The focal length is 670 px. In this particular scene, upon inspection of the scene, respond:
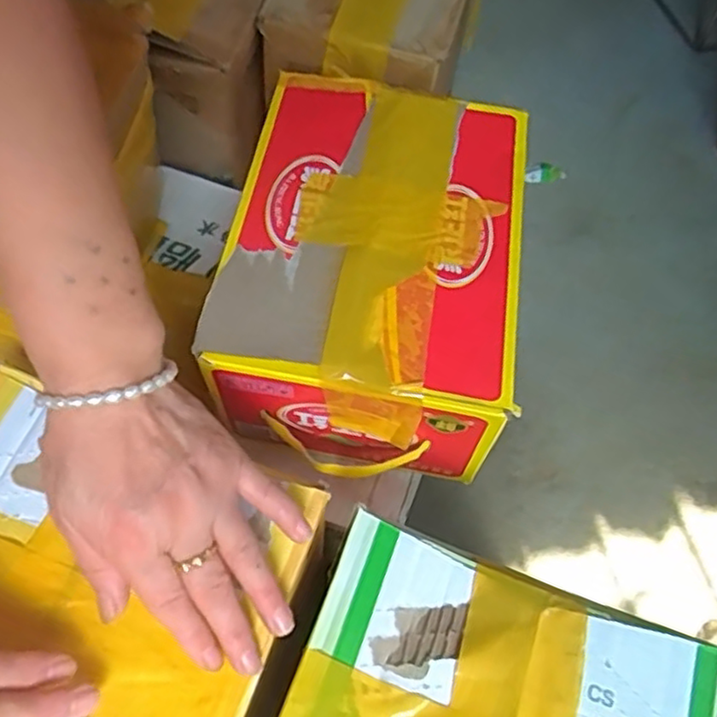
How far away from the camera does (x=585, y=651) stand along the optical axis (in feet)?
1.081

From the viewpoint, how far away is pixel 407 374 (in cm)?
38.5

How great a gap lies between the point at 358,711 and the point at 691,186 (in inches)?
35.46

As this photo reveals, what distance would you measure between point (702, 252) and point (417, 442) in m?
0.640

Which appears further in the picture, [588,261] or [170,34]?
[588,261]

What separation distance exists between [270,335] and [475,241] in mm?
147

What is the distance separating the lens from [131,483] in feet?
0.969

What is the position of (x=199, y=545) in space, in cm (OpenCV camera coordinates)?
(-7.4, 8.7, 31.2)

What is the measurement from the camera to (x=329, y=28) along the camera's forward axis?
0.598m

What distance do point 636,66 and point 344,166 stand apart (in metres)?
0.914

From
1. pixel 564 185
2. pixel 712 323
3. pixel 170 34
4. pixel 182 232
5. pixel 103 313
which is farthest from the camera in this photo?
pixel 564 185

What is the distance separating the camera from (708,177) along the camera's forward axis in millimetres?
967

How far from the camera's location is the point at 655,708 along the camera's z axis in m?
0.323

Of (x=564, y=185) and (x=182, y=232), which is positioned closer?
(x=182, y=232)

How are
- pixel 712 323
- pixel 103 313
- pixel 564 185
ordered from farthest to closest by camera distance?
pixel 564 185 → pixel 712 323 → pixel 103 313

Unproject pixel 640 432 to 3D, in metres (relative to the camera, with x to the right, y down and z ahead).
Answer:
(0.322, 0.084, 0.765)

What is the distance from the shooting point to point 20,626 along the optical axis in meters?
0.333

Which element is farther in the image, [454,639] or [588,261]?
[588,261]

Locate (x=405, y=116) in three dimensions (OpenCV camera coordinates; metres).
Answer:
(0.033, -0.171, 0.474)

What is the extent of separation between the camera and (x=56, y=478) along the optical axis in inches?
11.82

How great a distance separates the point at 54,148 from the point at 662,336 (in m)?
0.747

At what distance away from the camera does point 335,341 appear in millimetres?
391
